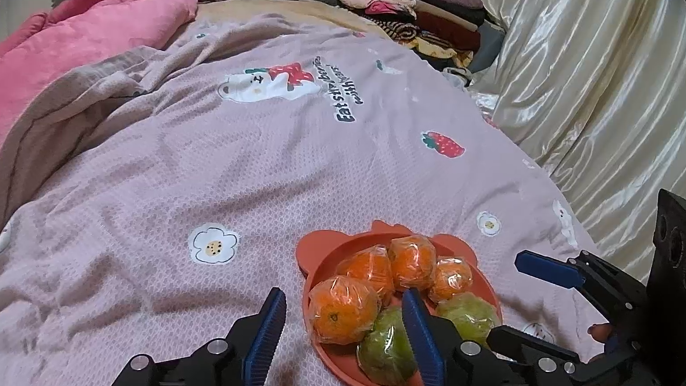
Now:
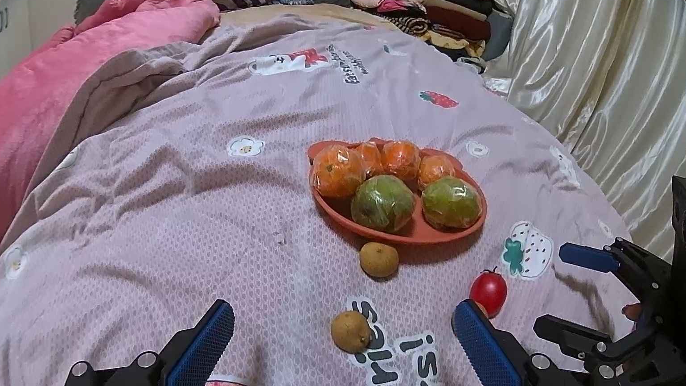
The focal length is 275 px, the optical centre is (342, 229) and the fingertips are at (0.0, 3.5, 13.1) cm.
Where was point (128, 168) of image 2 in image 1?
[67, 277]
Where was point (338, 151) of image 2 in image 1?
[345, 289]
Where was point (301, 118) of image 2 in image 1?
[285, 192]
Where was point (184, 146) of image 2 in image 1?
[132, 254]
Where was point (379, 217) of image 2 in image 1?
[395, 375]
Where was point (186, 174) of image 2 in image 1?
[141, 292]
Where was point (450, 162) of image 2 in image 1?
[467, 263]
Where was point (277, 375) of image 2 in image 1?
out of view
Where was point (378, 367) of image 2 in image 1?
out of view
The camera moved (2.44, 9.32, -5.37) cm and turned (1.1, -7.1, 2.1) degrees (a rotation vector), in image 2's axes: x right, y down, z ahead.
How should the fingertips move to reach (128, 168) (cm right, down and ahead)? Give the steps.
In image 1: (67, 277)
Lens distortion: too large to triangulate
Depth ≈ 18.6 cm
Right of the camera ≈ -19.2 cm
Down from the camera ≈ -5.4 cm
Offset = (right, down, depth) - fingertips = (-19.2, -5.4, 18.6) - (0.0, 3.5, 13.1) = (-19.2, -8.9, 5.5) cm
Between the fingers? no
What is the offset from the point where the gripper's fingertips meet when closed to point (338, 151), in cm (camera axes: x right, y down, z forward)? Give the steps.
In image 1: (345, 289)
Lens distortion: small
Without the rotation = (345, 289) rotated by (-1.1, 7.1, -2.1) degrees = (382, 294)
Disparity in y = 294 - 151 = 143 px
Pixels from centre = 294 - 229 = 65 px
Depth = (focal length × move down - pixels from centre × move ahead) / disparity = (275 × 9.32 - 65 × (-5.37)) / 143 = (2563 - (-349.05)) / 143 = 2912.05 / 143 = 20.4 cm
Right of the camera = (x - centre x) × depth / focal length = (338 - 342) × 20.4 / 275 = -0.3 cm
Down from the camera = (y - centre y) × depth / focal length = (151 - 229) × 20.4 / 275 = -5.8 cm
Offset = (right, down, depth) - fingertips = (-0.3, -5.8, 20.4) - (0.0, 3.5, 13.1) = (-0.3, -9.3, 7.3) cm
Between the fingers? no
